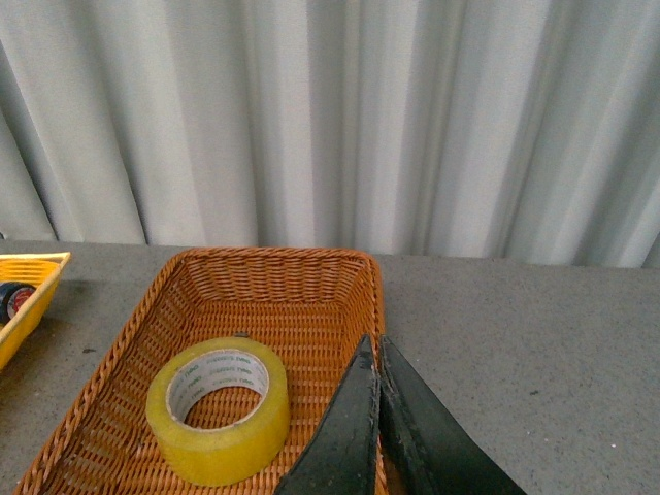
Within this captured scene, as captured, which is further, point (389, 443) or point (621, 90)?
point (621, 90)

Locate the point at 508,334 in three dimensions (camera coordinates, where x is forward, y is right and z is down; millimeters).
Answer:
(475, 207, 96)

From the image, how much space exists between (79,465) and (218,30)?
0.442 meters

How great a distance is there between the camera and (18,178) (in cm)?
57.8

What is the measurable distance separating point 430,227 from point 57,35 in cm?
53.4

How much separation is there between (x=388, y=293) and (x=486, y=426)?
210 millimetres

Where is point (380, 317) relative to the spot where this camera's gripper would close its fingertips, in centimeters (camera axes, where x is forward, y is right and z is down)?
(29.5, 3.9, 4.0)

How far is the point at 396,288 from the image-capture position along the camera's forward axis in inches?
21.74

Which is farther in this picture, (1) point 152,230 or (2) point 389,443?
(1) point 152,230

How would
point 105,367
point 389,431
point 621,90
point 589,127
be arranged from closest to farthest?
point 389,431, point 105,367, point 621,90, point 589,127

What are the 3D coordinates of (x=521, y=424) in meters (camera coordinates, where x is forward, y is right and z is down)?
(0.374, 0.175, 0.158)

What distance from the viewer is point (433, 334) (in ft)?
1.556

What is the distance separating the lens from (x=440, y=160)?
575mm

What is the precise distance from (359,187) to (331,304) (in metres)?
0.193

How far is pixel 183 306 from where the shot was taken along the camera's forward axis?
466 millimetres

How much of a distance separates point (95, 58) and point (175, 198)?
19.5 centimetres

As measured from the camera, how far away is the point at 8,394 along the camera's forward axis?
0.403 metres

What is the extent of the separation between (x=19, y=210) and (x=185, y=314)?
35.4 centimetres

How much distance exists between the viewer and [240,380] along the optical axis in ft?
1.259

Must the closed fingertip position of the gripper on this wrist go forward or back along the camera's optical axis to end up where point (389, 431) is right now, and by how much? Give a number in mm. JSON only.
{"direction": "back", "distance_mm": 21}

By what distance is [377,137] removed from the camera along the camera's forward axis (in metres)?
0.543

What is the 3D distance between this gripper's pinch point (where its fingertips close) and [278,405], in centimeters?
24.6

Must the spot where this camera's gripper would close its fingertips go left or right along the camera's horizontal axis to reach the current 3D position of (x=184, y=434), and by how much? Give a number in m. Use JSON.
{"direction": "left", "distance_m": 0.114}

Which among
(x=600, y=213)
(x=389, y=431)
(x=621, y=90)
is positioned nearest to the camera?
(x=389, y=431)

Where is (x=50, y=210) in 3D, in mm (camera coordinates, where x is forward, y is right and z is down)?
(627, -433, -64)

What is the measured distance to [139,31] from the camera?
0.464 metres

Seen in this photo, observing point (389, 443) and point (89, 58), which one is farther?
point (89, 58)
